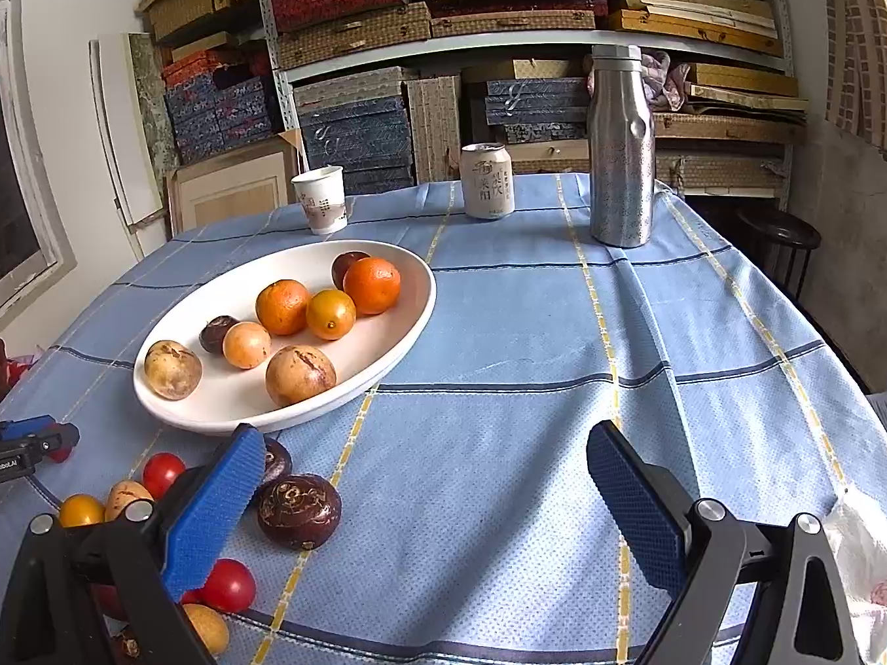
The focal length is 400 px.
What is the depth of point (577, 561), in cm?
14.2
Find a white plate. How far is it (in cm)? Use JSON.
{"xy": [230, 396], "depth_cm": 26.0}
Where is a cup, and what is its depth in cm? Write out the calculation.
Location: (321, 190)
Edges: (302, 208), (344, 194)
Size in the image = √((344 - 302)² + (208 - 194)²) = 44 px
True size ≈ 6.0 cm
Depth = focal length · true size / size in the image = 400 · 6.0 / 44 = 54.5 cm
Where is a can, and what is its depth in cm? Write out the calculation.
Location: (484, 163)
Edges: (462, 183), (512, 179)
Size in the image = √((512 - 462)² + (183 - 179)²) = 50 px
True size ≈ 6.1 cm
Depth = focal length · true size / size in the image = 400 · 6.1 / 50 = 48.8 cm
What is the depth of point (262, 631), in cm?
12.8
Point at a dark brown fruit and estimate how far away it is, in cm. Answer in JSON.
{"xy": [299, 508], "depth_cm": 16.6}
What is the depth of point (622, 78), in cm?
30.4
